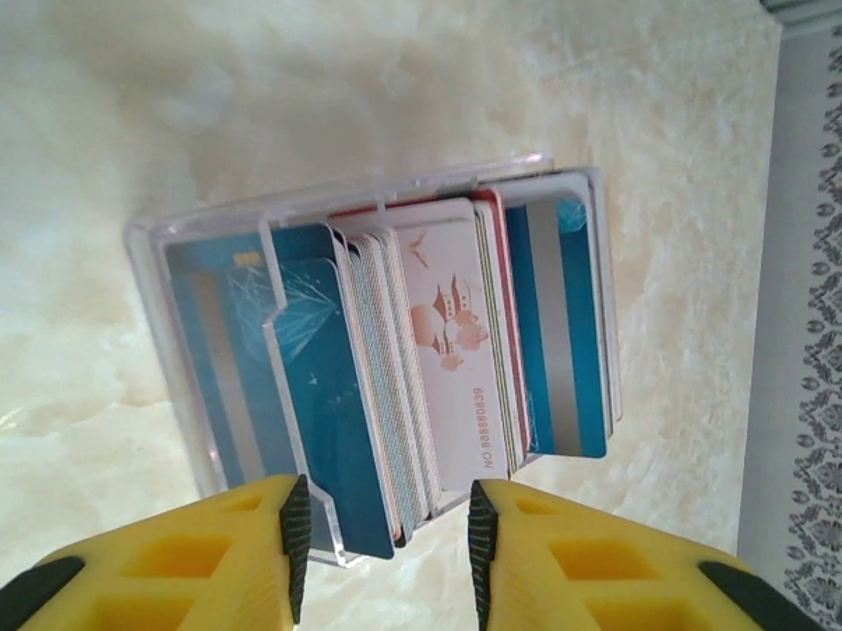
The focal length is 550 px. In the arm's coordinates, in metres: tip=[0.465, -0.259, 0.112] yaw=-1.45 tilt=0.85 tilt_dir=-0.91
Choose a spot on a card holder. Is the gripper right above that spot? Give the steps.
Card holder: at (242, 432)
Spot straight below the gripper: (163, 402)
Gap right in the image ≈ 0.014 m
Gap up in the image ≈ -0.007 m
Image right, in the arm's axes = (cos(yaw), sin(yaw)) = (cos(-1.45), sin(-1.45)) = (0.121, -0.993)
Image up, in the arm's axes = (-sin(yaw), cos(yaw)) = (0.993, 0.121)
Move = gap right × image right + gap up × image up = 0.014 × (0.121, -0.993) + (-0.007) × (0.993, 0.121) = (-0.005, -0.015) m
New position = tip + move = (0.465, -0.259) + (-0.005, -0.015) = (0.460, -0.274) m
Length of the move = √((-0.005)² + (-0.015)²) = 0.016 m
Lined up (within 0.02 m)? 0.016 < 0.02, so yes
